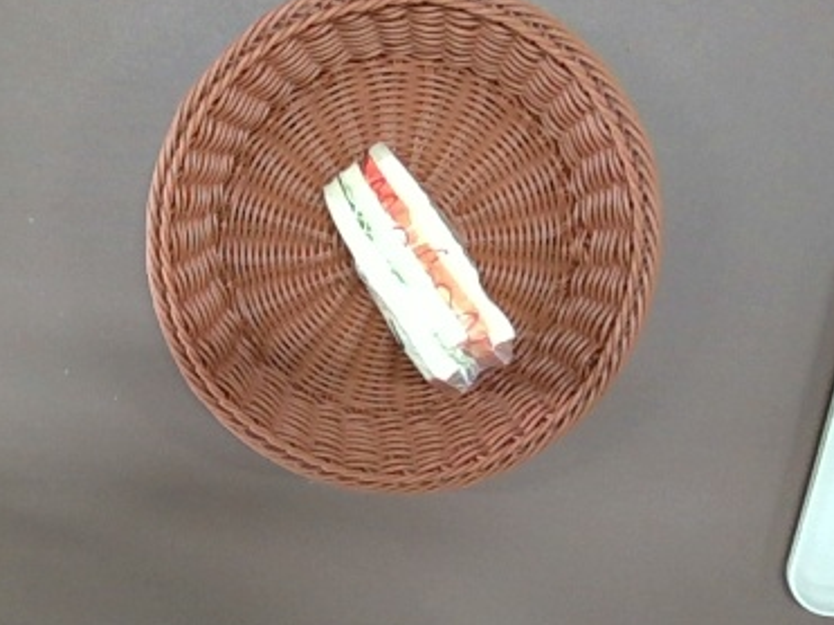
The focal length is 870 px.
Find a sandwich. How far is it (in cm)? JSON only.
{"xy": [419, 268], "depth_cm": 46.1}
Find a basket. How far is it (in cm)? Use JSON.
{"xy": [250, 311], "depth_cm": 55.2}
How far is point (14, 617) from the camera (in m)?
0.632
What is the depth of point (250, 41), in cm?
47.0
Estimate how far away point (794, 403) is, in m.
0.570
